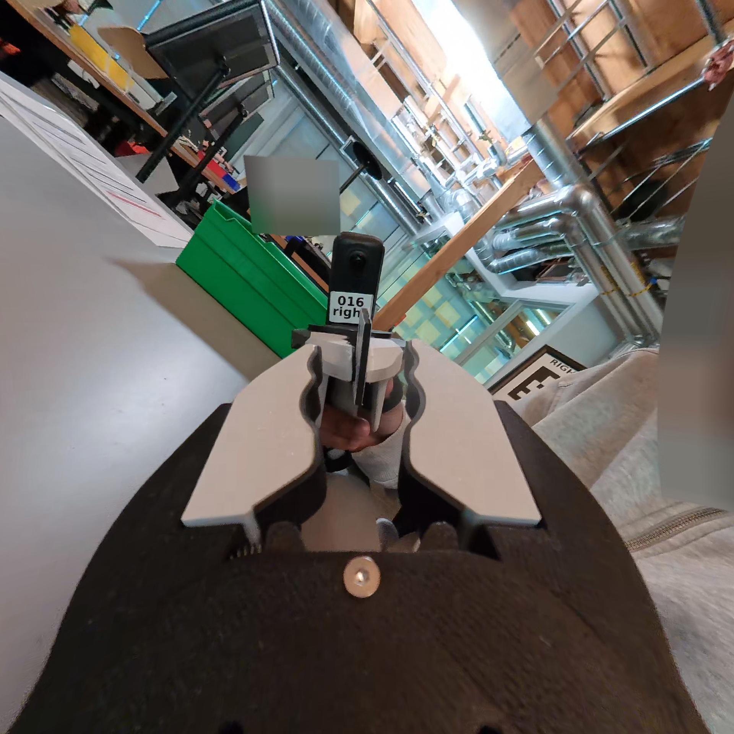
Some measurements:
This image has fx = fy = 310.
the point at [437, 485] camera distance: 2.7in.
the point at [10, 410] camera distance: 5.3in.
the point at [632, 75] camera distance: 89.3in.
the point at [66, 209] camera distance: 12.0in.
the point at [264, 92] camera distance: 48.0in.
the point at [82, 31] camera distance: 72.6in.
